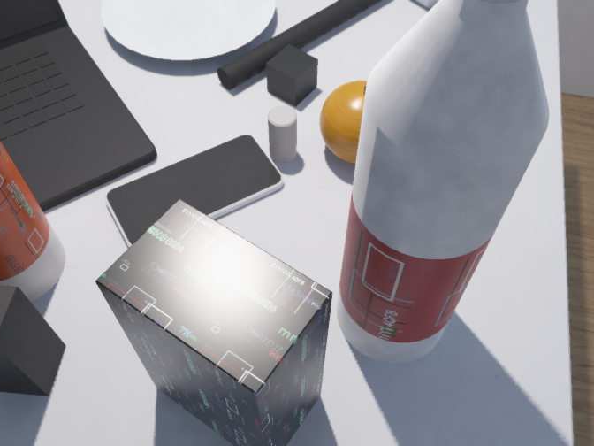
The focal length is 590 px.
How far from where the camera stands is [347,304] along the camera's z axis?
420 mm

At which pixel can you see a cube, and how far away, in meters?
(292, 74), 0.575 meters

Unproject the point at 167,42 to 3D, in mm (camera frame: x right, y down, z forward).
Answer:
(-143, -200, 652)

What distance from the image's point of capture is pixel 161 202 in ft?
1.72

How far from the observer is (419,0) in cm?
69.1

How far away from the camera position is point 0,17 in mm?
616

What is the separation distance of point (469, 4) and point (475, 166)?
0.223 ft

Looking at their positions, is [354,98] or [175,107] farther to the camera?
[175,107]

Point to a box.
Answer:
[222, 326]

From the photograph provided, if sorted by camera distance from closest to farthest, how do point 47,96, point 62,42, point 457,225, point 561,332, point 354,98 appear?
point 457,225, point 561,332, point 354,98, point 47,96, point 62,42

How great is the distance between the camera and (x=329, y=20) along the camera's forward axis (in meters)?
0.65

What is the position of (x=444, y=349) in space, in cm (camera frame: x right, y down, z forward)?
(11.5, 9.8, 45.5)

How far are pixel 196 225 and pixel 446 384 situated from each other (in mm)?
237

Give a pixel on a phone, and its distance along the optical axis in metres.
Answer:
[198,184], 0.535 metres

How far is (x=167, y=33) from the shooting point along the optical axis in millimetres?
661

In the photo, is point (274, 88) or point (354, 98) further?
point (274, 88)

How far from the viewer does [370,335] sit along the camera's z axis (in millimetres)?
421

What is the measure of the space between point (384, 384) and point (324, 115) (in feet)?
0.78

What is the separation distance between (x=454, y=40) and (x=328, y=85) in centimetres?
39.4

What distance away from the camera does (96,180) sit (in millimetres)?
534
